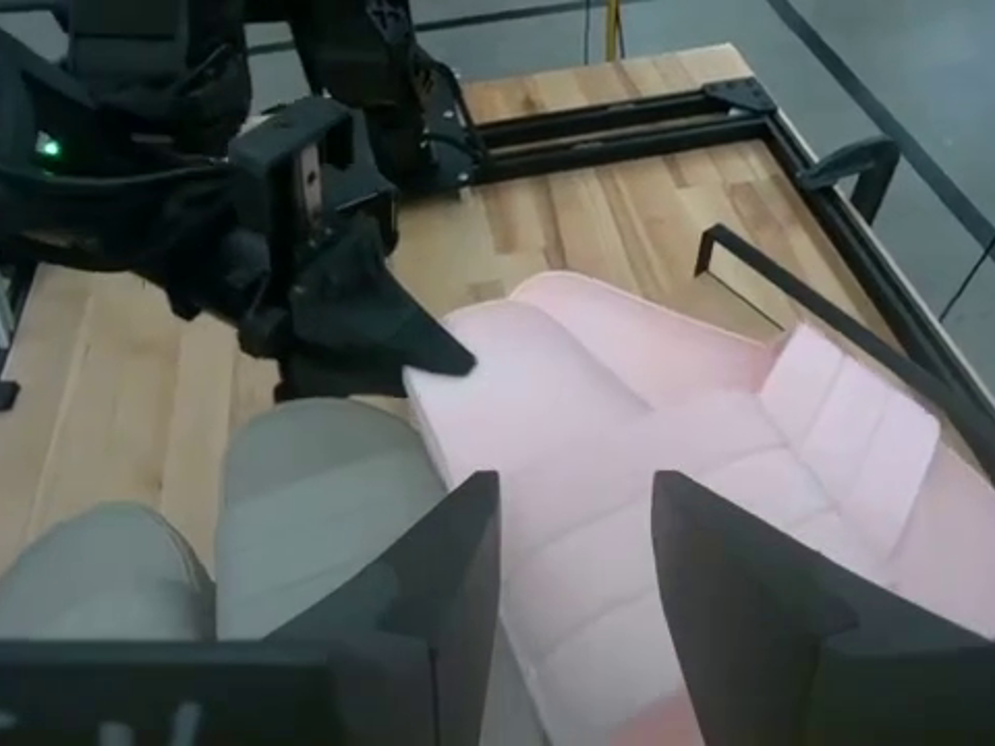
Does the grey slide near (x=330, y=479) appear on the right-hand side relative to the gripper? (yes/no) no
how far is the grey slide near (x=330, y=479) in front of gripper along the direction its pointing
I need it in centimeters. Estimated 15.2 centimeters.
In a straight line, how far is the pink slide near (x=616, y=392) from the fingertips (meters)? My estimate: 0.169 meters.
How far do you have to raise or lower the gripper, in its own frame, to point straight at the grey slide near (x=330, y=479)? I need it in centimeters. The TCP, moving up or down in the gripper frame to center on the grey slide near (x=330, y=479), needs to go 8.3 centimeters down.
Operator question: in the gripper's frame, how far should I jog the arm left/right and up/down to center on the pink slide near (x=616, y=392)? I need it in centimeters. Move the gripper 2.8 centimeters right and 4.7 centimeters down.
